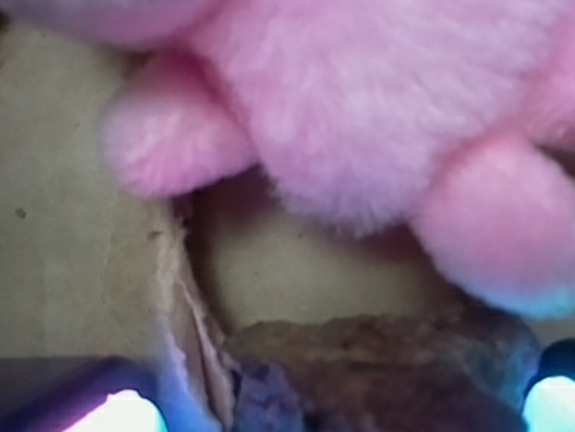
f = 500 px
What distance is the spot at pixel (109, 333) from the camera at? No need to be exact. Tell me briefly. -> Measured from the camera, the spot at pixel (109, 333) is 6 centimetres away.
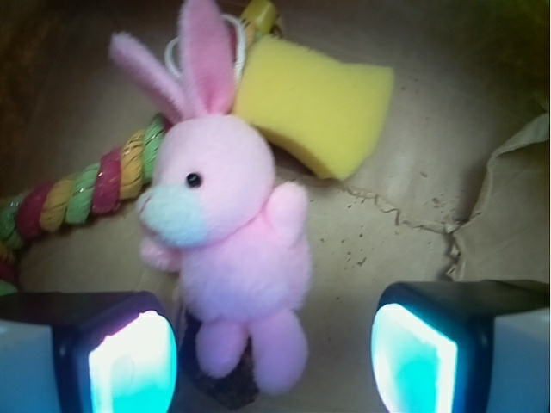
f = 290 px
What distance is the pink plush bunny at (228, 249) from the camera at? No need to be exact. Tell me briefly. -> Measured from the camera, the pink plush bunny at (228, 249) is 8 centimetres away.
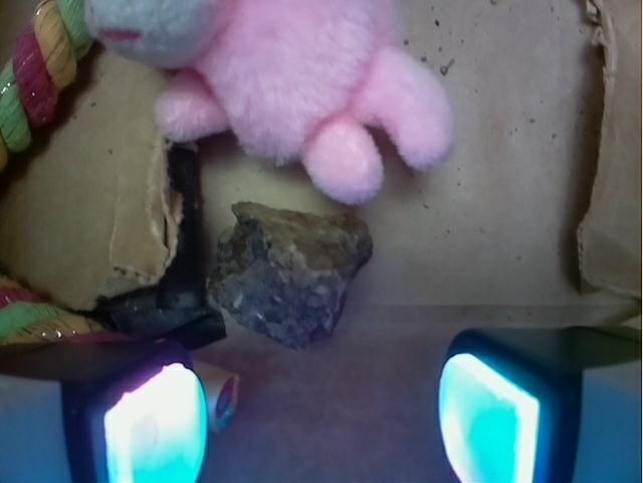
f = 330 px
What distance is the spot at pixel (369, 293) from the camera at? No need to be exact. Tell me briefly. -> Measured from the camera, the spot at pixel (369, 293) is 9 centimetres away.
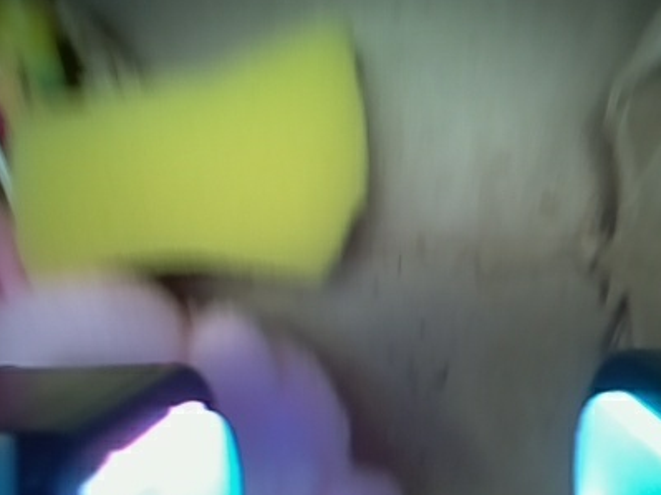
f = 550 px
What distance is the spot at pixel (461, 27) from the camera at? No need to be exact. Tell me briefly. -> Measured from the camera, the spot at pixel (461, 27) is 11 centimetres away.
